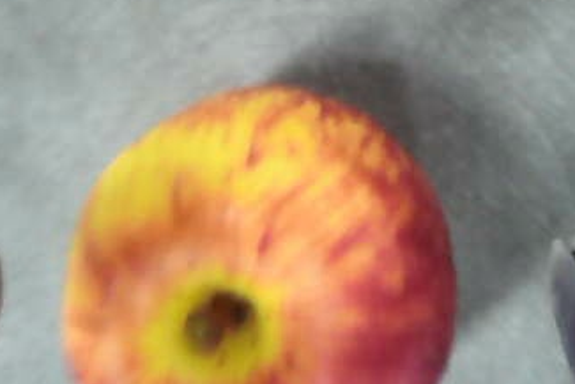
<question>Lateral shift needed to align the end effector with the apple at pixel <262, 291>?</question>
<answer>0.4 cm left</answer>
